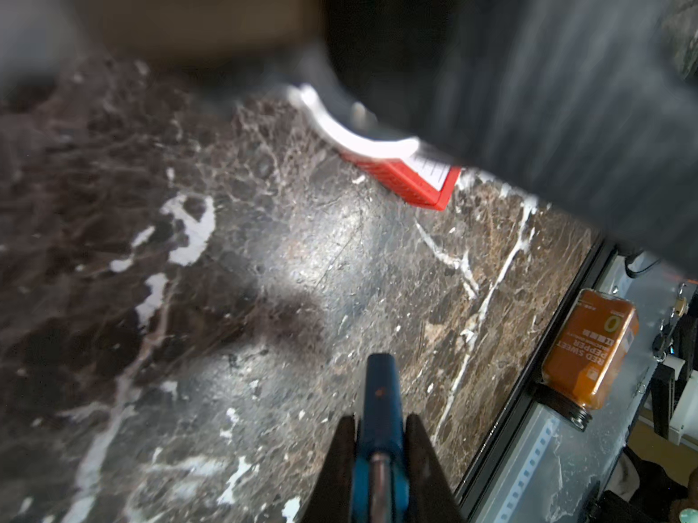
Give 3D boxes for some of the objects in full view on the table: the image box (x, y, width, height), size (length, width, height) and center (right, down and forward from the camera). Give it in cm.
1. red box: [344, 155, 117, 56], [4.2, 1.6, 2.1], [1.9, -3.0, 11.7] cm

